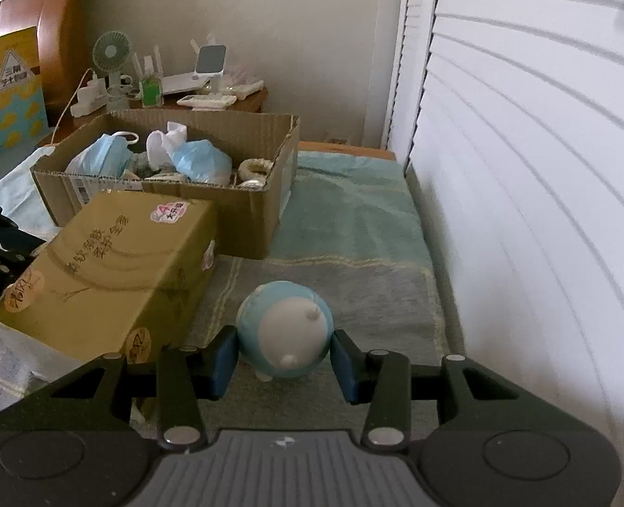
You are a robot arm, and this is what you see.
<question>Depth reading at the blue plush toy at (285, 327)?</question>
<answer>4.9 inches</answer>
<question>Depth reading at the blanket at (353, 225)?</question>
<answer>11.6 inches</answer>
<question>Depth reading at point (518, 295)?</question>
<answer>6.5 inches</answer>
